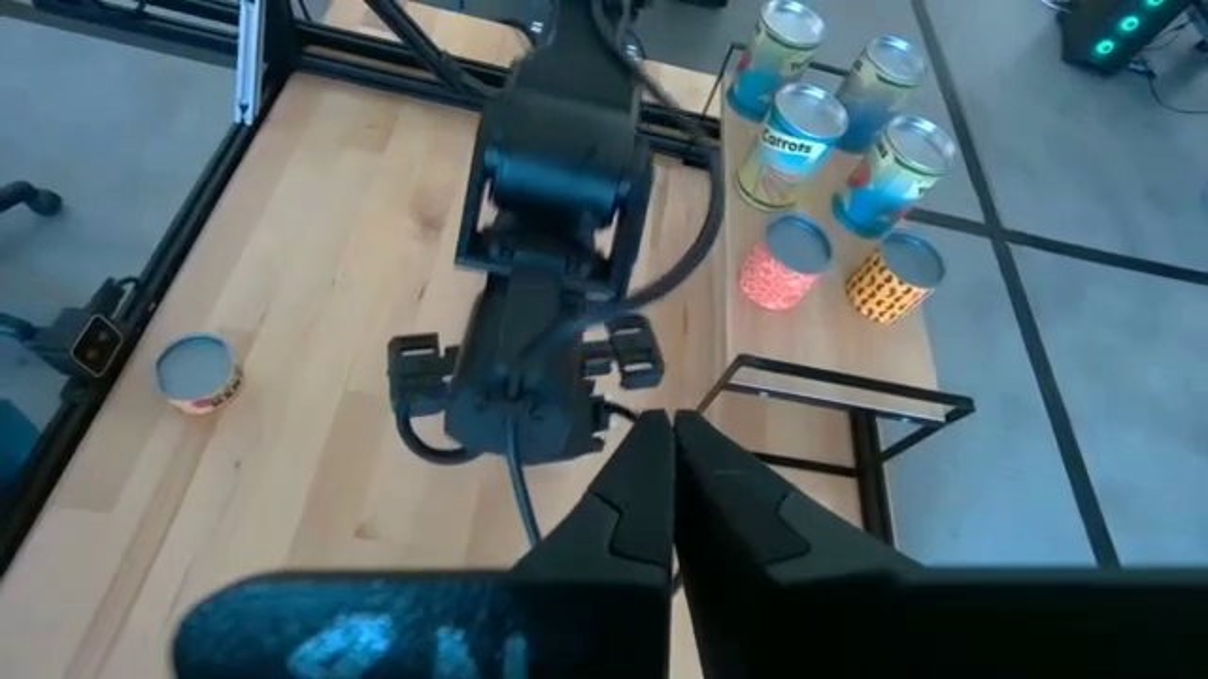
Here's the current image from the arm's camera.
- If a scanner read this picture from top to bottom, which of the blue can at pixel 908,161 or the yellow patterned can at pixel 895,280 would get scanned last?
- The yellow patterned can.
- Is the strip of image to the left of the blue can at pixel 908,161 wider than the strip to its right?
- Yes.
